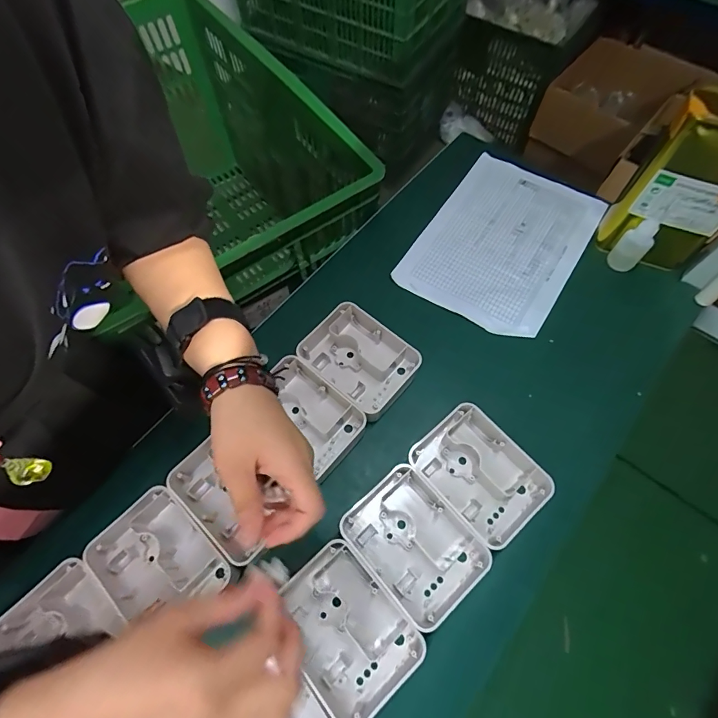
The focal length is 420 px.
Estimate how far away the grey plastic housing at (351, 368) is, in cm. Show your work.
Edges: (321, 322), (400, 393)
Physical size: about 13.0 cm
Size in pixels = sqrt((400 - 321)^2 + (393 - 322)^2) = 106 px
Distance from the camera = focal length * physical size / size in pixels = 420 * 13.0 / 106 = 51.5 cm
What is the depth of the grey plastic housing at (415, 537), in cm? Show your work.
Edges: (366, 495), (463, 600)
Physical size: about 14.3 cm
Size in pixels = sqrt((463 - 366)^2 + (600 - 495)^2) = 143 px
Distance from the camera = focal length * physical size / size in pixels = 420 * 14.3 / 143 = 42.0 cm
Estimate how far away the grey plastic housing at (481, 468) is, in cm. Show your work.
Edges: (437, 425), (528, 521)
Physical size: about 14.2 cm
Size in pixels = sqrt((528 - 437)^2 + (521 - 425)^2) = 132 px
Distance from the camera = focal length * physical size / size in pixels = 420 * 14.2 / 132 = 45.2 cm
